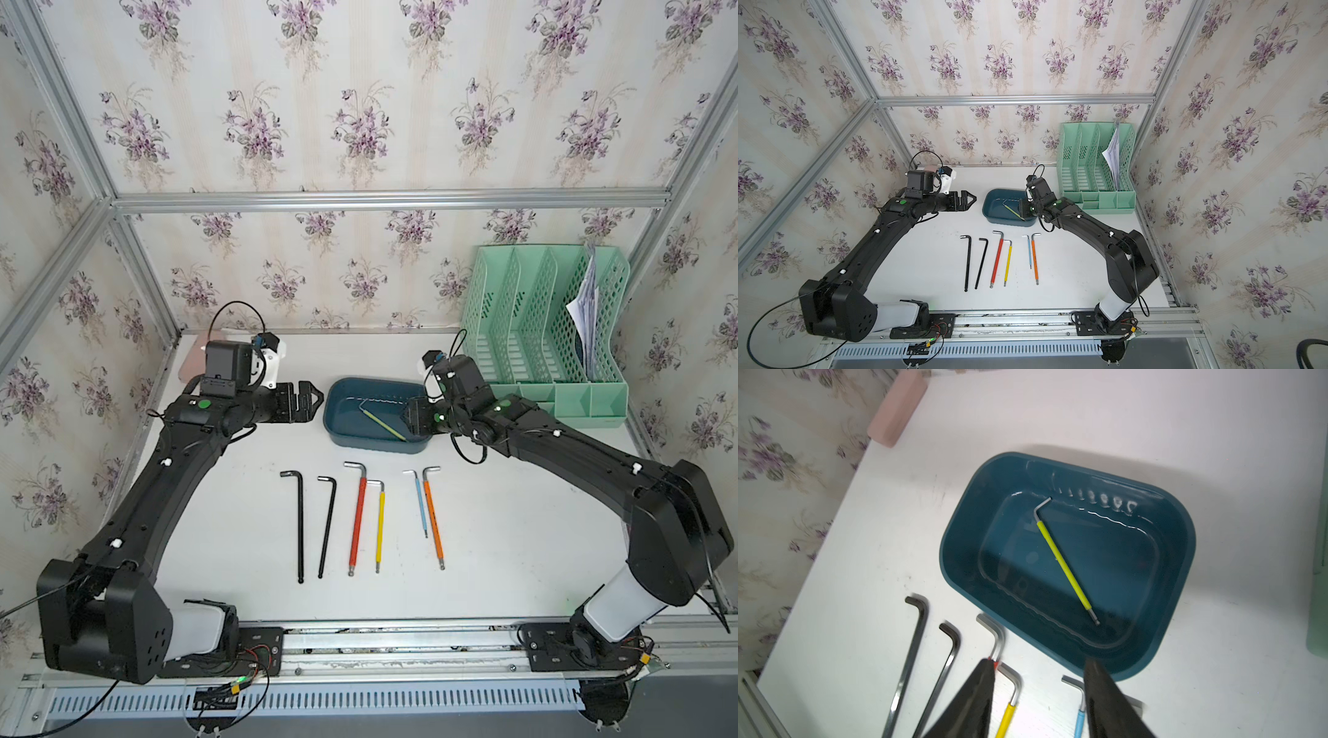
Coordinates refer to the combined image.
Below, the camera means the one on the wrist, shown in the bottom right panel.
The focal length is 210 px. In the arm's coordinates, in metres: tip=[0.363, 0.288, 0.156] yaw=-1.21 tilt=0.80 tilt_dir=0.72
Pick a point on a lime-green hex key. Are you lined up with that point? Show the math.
Lime-green hex key: pixel (1062, 561)
Going straight down, the gripper lands at: (1080, 639)
Offset right in the image ≈ -0.017 m
Offset up in the image ≈ 0.082 m
Image right, in the arm's axes = (cos(yaw), sin(yaw)) = (cos(-1.21), sin(-1.21)) = (0.353, -0.936)
Image up, in the arm's axes = (-sin(yaw), cos(yaw)) = (0.936, 0.353)
Move = offset right × image right + offset up × image up = -0.017 × (0.353, -0.936) + 0.082 × (0.936, 0.353) = (0.071, 0.045) m
Goal = tip + move = (0.363, 0.288) + (0.071, 0.045) = (0.434, 0.333) m
Length of the move = √(0.071² + 0.045²) = 0.084 m
Lined up (within 0.02 m)? 0.084 ≥ 0.02, so no
